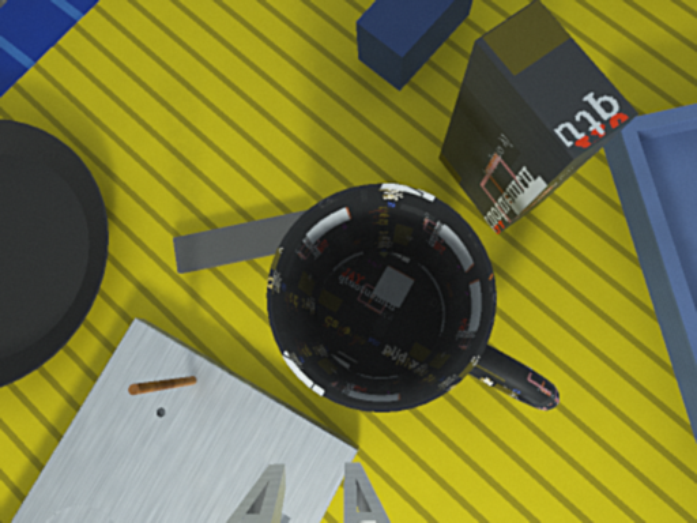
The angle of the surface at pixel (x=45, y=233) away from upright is 90 deg.
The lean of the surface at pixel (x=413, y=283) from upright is 90 deg.
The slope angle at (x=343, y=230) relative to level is 87 deg.
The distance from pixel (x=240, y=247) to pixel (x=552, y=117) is 16 centimetres.
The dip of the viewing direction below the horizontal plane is 80 deg.
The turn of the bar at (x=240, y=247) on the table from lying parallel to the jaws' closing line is 10 deg.
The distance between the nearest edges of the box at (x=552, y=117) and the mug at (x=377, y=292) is 3 centimetres.
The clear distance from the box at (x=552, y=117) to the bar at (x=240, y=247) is 7 centimetres.
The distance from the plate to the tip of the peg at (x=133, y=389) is 6 centimetres.
